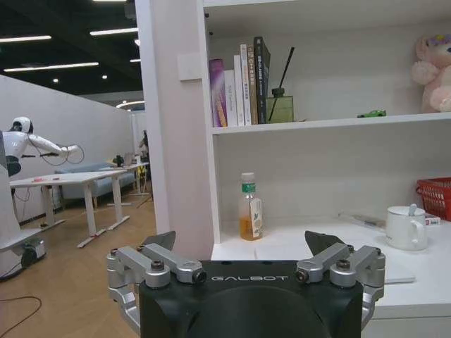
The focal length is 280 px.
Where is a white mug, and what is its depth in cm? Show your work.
Pixel: (404, 230)
Opposite edges: (404, 206), (407, 249)
Apparent span = √((407 - 404)² + (249 - 206)²) = 43 px
Physical span ≈ 11.1 cm
Distance = focal length · physical span / apparent span = 280 · 11.1 / 43 = 72.3 cm
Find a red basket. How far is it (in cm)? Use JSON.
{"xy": [434, 190], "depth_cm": 90.9}
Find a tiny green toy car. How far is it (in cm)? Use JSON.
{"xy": [376, 113], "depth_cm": 84.8}
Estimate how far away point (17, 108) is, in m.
3.898
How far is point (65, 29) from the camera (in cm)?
551.1
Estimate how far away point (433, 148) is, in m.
1.010
